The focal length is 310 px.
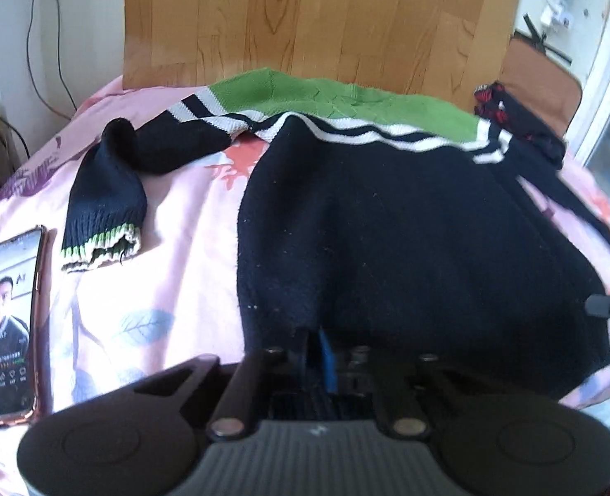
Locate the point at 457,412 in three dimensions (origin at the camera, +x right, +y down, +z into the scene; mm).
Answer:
(35, 38, 58)

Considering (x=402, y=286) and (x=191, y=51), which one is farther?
(x=191, y=51)

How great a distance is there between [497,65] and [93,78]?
34.98 inches

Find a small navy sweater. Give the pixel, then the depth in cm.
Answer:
(393, 227), 22.3 cm

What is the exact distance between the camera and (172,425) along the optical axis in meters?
0.06

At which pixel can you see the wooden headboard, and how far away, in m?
[311,29], 0.481 m

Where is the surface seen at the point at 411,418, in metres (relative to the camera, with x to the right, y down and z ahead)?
(0.023, 0.038, 0.058)

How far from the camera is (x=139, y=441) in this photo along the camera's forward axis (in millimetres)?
48

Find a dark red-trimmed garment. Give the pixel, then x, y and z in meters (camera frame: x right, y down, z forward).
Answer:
(517, 115), at (0.411, -0.266, 0.457)

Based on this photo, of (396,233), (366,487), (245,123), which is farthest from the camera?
(245,123)

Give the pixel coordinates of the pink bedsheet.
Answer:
[145,310]

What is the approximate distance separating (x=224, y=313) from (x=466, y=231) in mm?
182

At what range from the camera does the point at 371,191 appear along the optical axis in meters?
0.26

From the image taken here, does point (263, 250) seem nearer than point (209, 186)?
Yes

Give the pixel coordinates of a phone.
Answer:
(9,326)

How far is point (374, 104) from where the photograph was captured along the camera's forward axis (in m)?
0.43

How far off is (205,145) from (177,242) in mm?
130

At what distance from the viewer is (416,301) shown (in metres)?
0.17

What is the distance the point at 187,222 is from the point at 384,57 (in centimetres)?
54.0

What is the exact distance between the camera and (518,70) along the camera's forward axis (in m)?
0.51

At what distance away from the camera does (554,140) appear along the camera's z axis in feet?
1.36

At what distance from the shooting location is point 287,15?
18.03 inches
